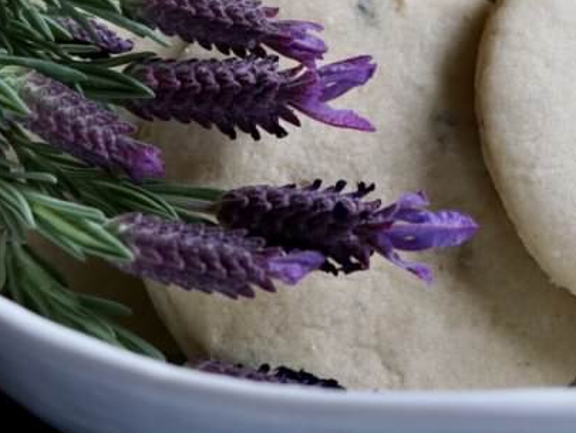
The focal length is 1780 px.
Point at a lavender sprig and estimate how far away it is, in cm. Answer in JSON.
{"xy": [343, 224], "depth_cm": 23.5}
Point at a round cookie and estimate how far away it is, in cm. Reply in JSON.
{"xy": [400, 157], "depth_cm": 26.6}
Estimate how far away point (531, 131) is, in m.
0.262
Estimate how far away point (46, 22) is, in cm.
25.2
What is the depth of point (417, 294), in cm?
25.9
